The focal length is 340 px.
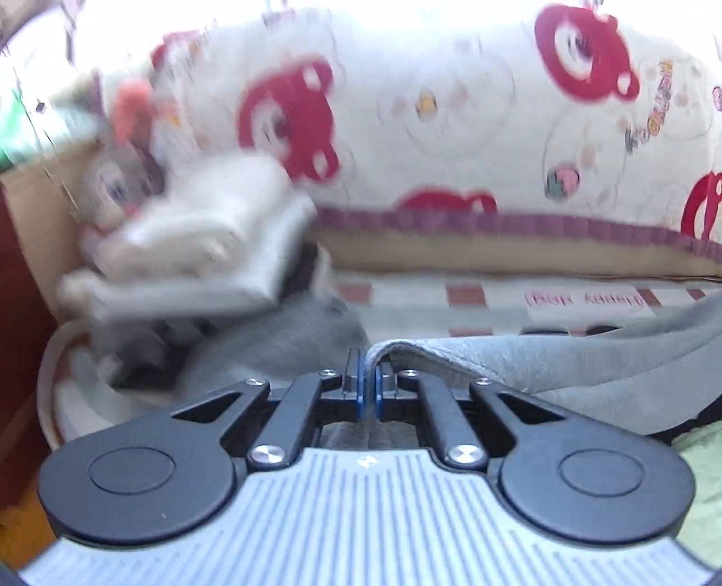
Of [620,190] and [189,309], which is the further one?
[620,190]

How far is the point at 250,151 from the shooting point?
0.604 meters

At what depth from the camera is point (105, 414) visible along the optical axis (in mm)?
385

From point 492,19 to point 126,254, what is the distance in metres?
0.683

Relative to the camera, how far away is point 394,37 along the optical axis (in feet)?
1.587

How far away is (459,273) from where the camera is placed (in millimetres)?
664

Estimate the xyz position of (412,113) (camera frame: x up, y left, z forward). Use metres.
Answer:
(0.304, -0.083, 0.537)

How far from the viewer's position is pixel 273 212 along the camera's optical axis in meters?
0.398

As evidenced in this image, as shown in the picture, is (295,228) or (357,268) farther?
(357,268)

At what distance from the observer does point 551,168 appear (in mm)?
538

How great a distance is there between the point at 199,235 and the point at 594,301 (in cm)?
66.0

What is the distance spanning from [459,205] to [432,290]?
0.167 metres

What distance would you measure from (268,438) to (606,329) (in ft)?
1.991

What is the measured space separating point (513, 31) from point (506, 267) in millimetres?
474

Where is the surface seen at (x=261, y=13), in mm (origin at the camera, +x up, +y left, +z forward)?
(555, 212, 494)

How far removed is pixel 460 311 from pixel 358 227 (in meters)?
0.252

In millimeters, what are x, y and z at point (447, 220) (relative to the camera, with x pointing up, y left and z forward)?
(124, -157, 621)

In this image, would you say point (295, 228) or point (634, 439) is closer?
point (634, 439)

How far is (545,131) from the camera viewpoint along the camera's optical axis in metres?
0.509

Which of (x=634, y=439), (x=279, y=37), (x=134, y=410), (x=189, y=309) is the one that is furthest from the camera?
(x=279, y=37)

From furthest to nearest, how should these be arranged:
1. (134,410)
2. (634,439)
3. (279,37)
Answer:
(279,37)
(134,410)
(634,439)

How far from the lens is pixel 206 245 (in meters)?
0.300

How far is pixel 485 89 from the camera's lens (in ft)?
1.634
